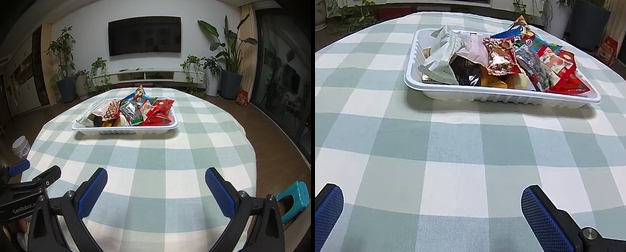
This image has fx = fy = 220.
The checked tablecloth seen at 439,164 lies at roughly 19.0 cm from the camera.
Of the surface at 430,222 and the white plastic tray seen at 495,100, the one with the larger depth is the white plastic tray seen at 495,100.
Between the surface at 409,109 and the surface at 473,168, the one that comes first in depth is the surface at 473,168.
Of the surface at 594,29 and the surface at 471,74, the more remote from the camera is the surface at 594,29.
The range from the camera to the surface at 383,110 is 23.0 cm.
The depth of the surface at 554,160 is 21.4 cm.
